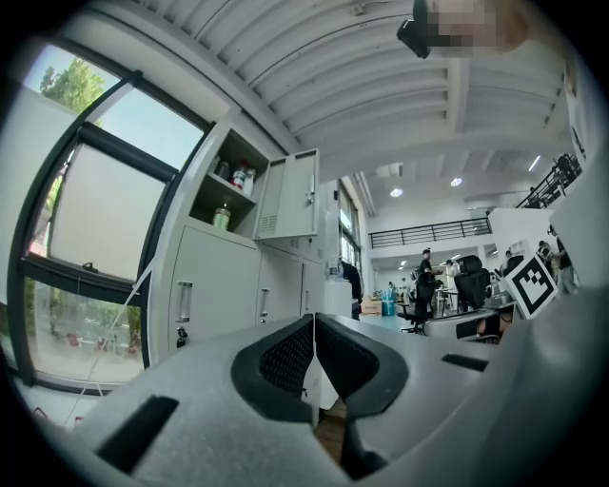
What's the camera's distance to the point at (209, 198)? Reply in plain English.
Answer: I'd estimate 548 millimetres.
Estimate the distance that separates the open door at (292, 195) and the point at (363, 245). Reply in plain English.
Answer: Looks like 5293 millimetres.
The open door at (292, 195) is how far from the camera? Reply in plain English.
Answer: That's 541 millimetres.
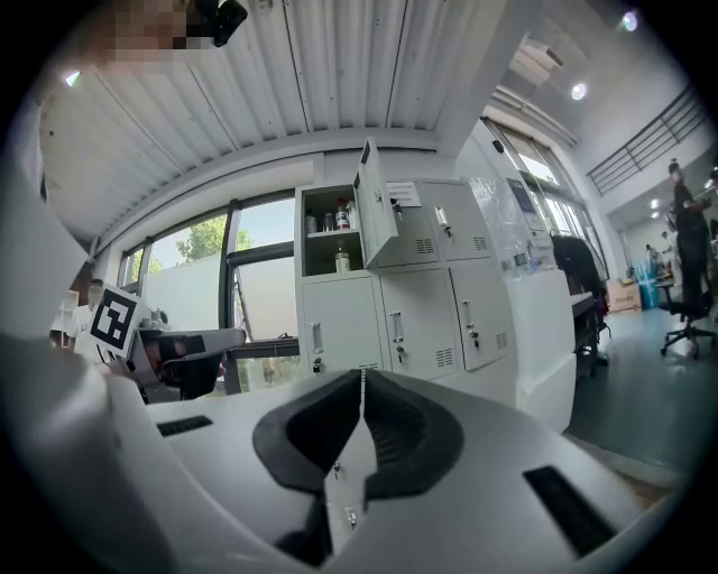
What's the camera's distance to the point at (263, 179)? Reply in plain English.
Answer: I'd estimate 1335 millimetres.
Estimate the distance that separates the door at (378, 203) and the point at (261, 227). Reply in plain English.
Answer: Looks like 1527 millimetres.
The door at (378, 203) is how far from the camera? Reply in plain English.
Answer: That's 483 millimetres.
